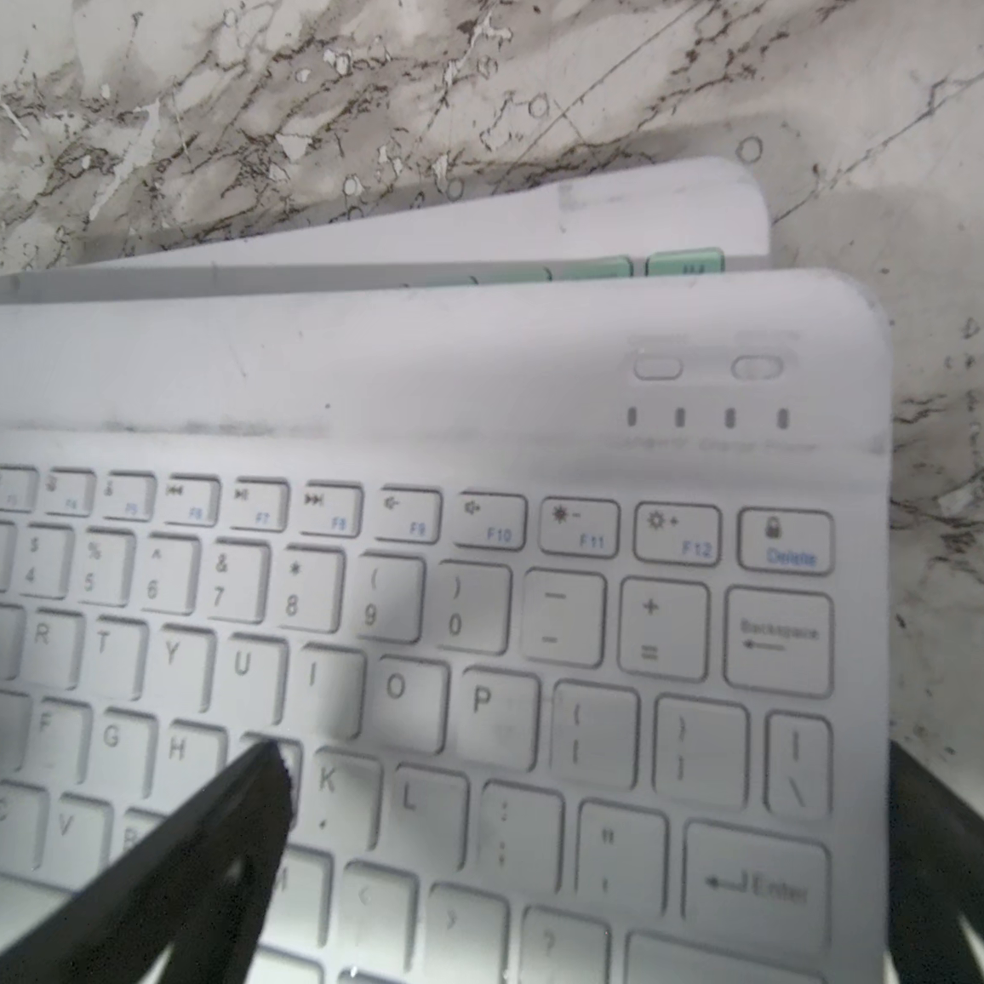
what's the forward distance to the white keypad located at (395,528) from the fingertips along the tool axis

1 in.

If the jaws kept going straight ahead, would they pass within 0.8 in of the white keypad located at (395,528)? True or false?

False.

